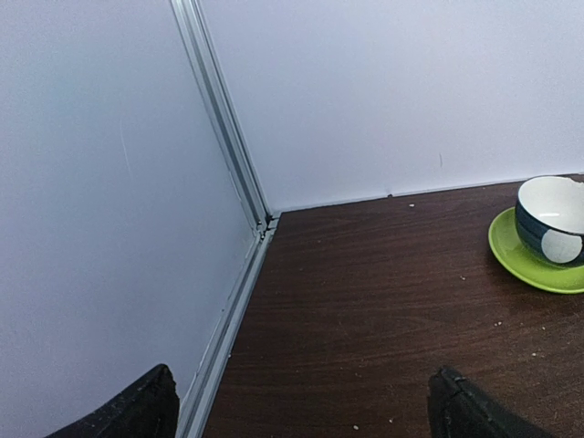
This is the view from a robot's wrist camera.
the green saucer at pixel (548, 277) side-to-side offset: right 10 in
camera depth of the green saucer at pixel (548, 277): 9 in
